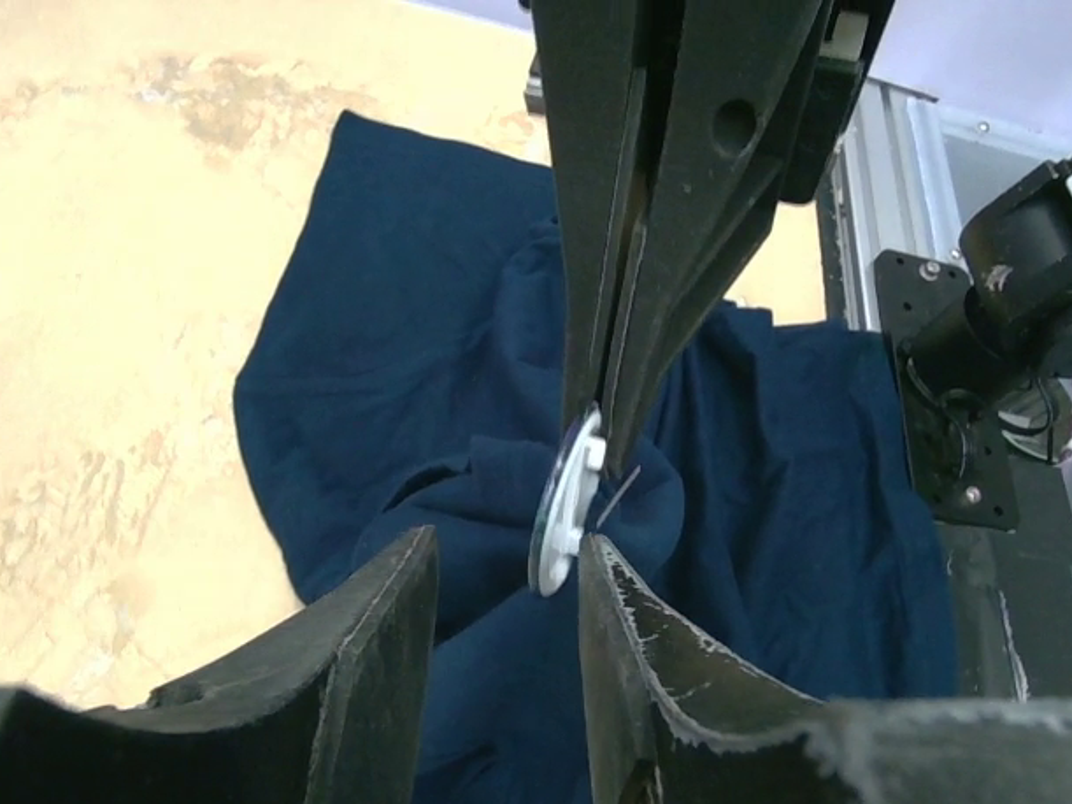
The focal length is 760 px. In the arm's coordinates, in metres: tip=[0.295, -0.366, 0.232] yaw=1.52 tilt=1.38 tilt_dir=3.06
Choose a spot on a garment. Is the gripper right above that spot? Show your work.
Garment: pixel (397, 387)
Spot straight below the gripper: (456, 687)
Offset right in the image ≈ -0.035 m
Offset up in the image ≈ 0.166 m
Image right, in the arm's axes = (cos(yaw), sin(yaw)) = (cos(1.52), sin(1.52)) = (0.051, 0.999)
Image up, in the arm's axes = (-sin(yaw), cos(yaw)) = (-0.999, 0.051)
Move = offset right · image right + offset up · image up = -0.035 · (0.051, 0.999) + 0.166 · (-0.999, 0.051) = (-0.168, -0.026) m
Target = tip + move = (0.295, -0.366) + (-0.168, -0.026) = (0.127, -0.392) m
Distance to move = √((-0.168)² + (-0.026)²) = 0.170 m
Lined up (within 0.02 m)? 0.170 ≥ 0.02, so no
